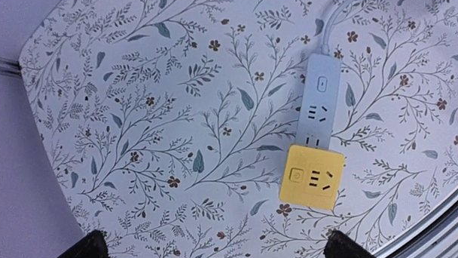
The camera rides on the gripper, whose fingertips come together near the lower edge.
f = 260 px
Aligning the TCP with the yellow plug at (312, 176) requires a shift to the right.
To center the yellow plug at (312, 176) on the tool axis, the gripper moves 10 cm to the right and 7 cm down.
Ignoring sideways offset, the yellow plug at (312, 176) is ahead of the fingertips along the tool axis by 13 cm.
